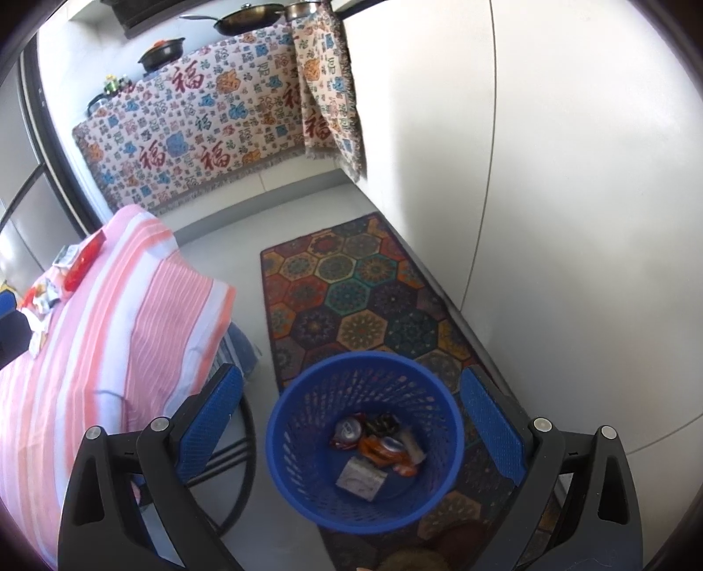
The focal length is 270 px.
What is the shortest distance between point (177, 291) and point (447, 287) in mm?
522

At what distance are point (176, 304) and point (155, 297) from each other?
3.4 cm

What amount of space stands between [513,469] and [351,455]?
468 millimetres

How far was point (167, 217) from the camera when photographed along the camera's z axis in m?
0.943

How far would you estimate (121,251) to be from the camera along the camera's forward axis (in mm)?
268

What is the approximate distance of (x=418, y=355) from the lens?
613 mm

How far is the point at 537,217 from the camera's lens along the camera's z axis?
24.8 cm

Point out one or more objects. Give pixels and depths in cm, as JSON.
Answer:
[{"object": "flat grey packet", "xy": [359, 479], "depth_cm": 39.8}, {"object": "blue bin", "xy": [281, 422], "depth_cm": 32.8}, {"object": "crushed can", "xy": [347, 429], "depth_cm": 47.2}, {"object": "rug", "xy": [352, 281], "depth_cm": 79.2}, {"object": "orange wrapper", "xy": [378, 448], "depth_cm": 42.6}]

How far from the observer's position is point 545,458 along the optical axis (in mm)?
46

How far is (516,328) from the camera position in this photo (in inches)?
14.40

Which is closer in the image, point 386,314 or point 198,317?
point 198,317

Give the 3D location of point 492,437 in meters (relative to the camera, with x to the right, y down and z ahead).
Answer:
(0.051, 0.051, 0.073)

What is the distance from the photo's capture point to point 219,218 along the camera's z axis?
1.061 m

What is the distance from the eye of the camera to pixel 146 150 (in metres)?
0.708

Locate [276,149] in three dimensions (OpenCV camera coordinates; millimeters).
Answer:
(-272, -559, 936)

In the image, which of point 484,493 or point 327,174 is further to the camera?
point 327,174

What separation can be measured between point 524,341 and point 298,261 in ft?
2.324

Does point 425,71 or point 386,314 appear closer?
point 425,71
